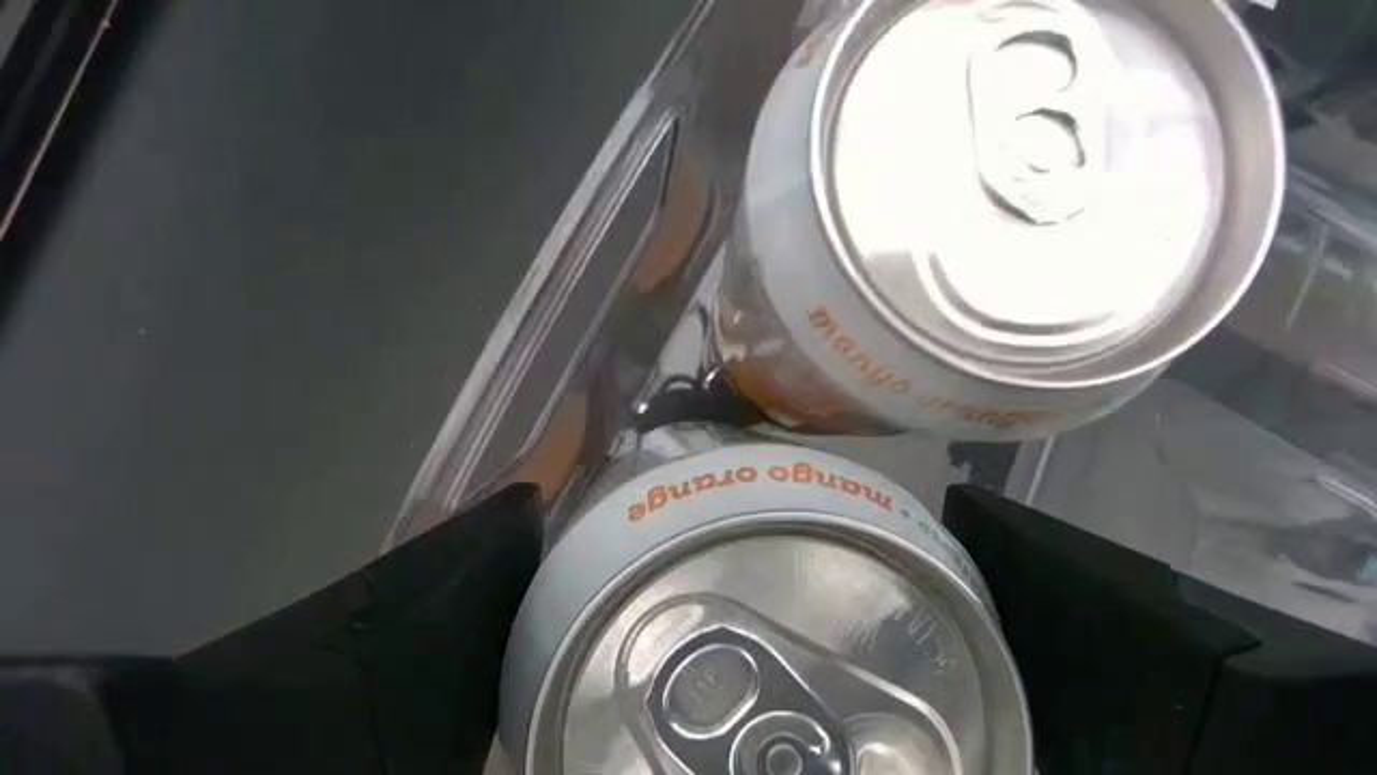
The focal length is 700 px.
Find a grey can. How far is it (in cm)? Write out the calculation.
Location: (758, 625)
Edge pixels: (526, 600), (988, 600)
Size in the image = 988 − 526 = 462 px
Actual size ≈ 5.1 cm
Distance = focal length × actual size ÷ size in the image = 700 × 5.1 ÷ 462 = 7.7 cm
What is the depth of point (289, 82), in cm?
20.2
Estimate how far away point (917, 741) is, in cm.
7.4
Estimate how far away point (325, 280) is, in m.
0.197
